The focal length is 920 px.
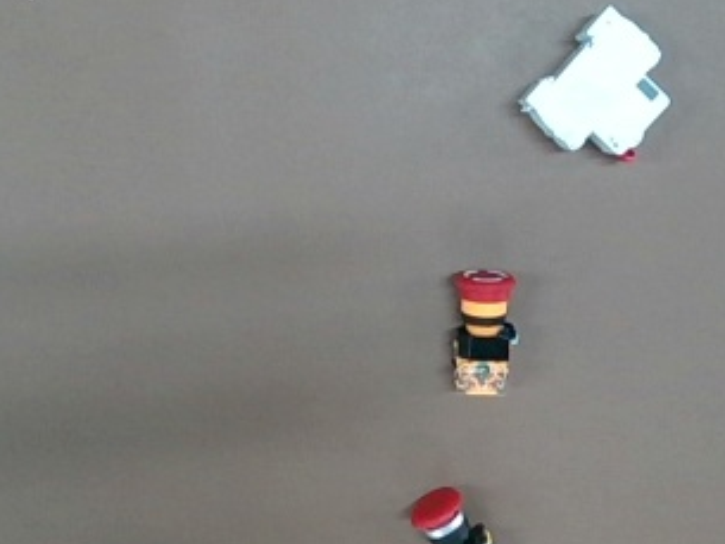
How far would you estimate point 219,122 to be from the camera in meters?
0.586

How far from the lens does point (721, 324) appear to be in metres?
0.597

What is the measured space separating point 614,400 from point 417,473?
0.142 metres

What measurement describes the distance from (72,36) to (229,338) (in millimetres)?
209

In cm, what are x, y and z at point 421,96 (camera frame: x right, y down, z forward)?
(3.8, -10.9, 57.9)

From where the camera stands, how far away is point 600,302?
59.7cm

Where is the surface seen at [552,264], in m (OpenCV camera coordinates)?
(0.124, -0.004, 0.594)

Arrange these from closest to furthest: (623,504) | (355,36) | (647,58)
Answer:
(647,58)
(355,36)
(623,504)

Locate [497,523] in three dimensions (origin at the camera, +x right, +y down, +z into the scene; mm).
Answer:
(94, 175, 623)

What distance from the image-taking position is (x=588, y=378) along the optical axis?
0.605 metres

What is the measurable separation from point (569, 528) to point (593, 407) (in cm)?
8.9

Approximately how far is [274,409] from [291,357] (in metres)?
0.038

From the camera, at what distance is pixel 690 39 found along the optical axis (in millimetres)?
569

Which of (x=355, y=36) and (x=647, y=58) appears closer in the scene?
(x=647, y=58)

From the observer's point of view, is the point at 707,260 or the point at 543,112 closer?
the point at 543,112

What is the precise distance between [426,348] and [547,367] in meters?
0.082

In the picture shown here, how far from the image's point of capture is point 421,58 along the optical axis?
576mm

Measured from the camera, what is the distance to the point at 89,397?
24.26 inches

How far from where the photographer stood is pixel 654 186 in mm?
584

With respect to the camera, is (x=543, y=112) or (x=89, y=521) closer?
(x=543, y=112)

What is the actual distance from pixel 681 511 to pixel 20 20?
1.757 ft

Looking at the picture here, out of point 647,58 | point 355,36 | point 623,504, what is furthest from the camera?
point 623,504

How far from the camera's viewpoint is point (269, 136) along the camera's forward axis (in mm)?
586
